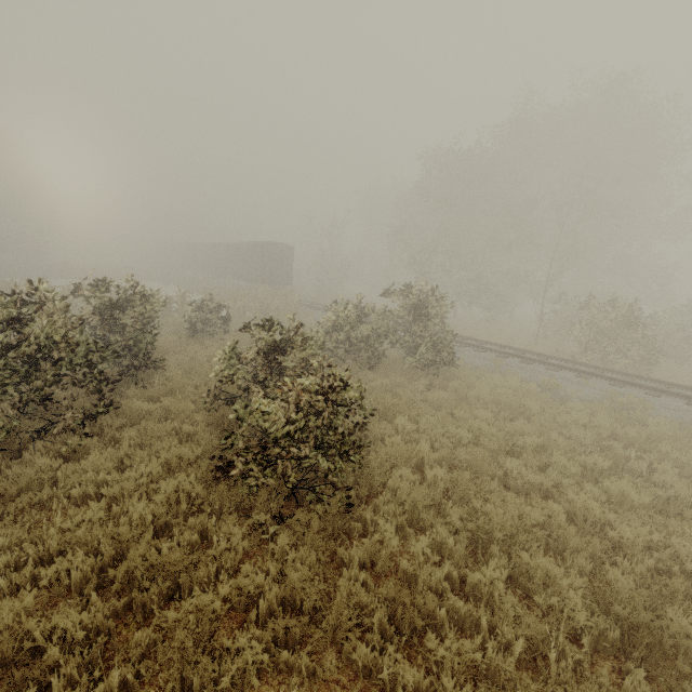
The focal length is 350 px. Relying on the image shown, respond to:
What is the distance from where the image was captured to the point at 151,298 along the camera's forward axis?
403 inches

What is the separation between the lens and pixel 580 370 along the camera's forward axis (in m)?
13.1

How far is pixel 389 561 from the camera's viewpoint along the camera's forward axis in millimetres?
4492

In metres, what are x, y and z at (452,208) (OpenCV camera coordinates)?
(8.28, -10.71, 26.89)

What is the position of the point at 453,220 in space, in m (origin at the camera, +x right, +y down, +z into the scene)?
(8.06, -9.44, 25.94)

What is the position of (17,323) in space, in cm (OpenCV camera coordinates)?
(-561, -38, 592)

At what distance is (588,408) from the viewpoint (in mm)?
10812

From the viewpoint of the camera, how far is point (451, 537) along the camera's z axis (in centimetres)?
476

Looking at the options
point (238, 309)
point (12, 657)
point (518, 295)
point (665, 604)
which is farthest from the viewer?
point (518, 295)

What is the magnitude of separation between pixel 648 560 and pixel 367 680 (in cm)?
433

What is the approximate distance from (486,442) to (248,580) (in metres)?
5.64

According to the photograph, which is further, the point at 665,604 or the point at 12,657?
the point at 665,604

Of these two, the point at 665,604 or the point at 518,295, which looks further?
the point at 518,295

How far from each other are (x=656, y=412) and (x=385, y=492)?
9.56 m

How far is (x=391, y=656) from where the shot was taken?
3350 mm

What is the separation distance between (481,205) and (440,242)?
394 centimetres

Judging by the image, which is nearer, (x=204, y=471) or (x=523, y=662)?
(x=523, y=662)

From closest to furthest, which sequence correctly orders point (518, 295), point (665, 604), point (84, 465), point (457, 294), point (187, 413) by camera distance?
point (665, 604) < point (84, 465) < point (187, 413) < point (457, 294) < point (518, 295)

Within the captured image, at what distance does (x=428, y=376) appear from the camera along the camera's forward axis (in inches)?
493

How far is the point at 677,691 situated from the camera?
336 cm
